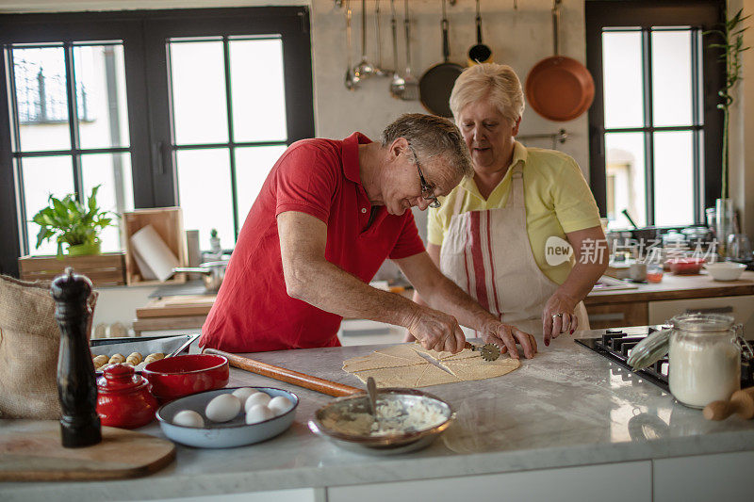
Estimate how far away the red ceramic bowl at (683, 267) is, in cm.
329.3
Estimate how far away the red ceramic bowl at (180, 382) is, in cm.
126.5
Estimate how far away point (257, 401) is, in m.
1.157
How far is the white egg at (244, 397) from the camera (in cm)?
120.6
